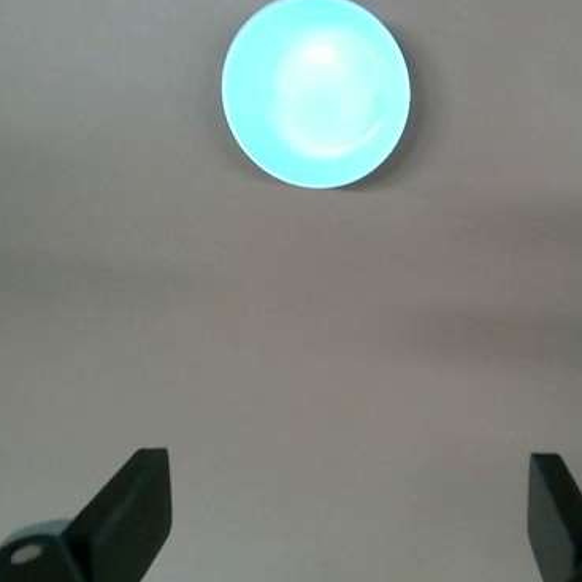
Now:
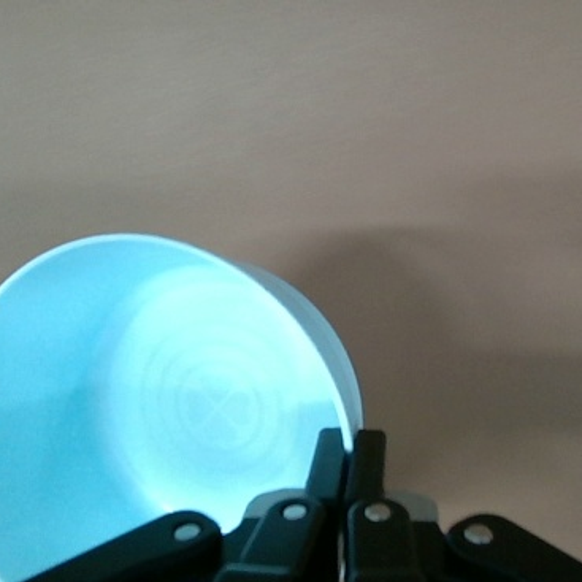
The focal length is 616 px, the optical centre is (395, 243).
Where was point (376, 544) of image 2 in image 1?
on the gripper
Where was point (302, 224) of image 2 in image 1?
out of view
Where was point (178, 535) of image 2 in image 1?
on the gripper
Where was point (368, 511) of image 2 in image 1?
on the gripper
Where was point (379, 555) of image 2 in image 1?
on the gripper
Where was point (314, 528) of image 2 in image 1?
on the gripper
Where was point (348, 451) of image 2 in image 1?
on the gripper
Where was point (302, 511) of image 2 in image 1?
on the gripper
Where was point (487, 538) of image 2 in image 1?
on the gripper
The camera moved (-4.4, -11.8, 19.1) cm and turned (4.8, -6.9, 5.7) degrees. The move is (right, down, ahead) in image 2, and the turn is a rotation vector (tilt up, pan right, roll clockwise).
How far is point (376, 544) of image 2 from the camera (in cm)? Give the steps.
In image 1: it moves with the camera, so can't triangulate
Depth ≈ 10.7 cm
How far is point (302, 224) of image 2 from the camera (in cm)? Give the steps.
In image 1: out of view, so can't triangulate
Depth ≈ 25.2 cm
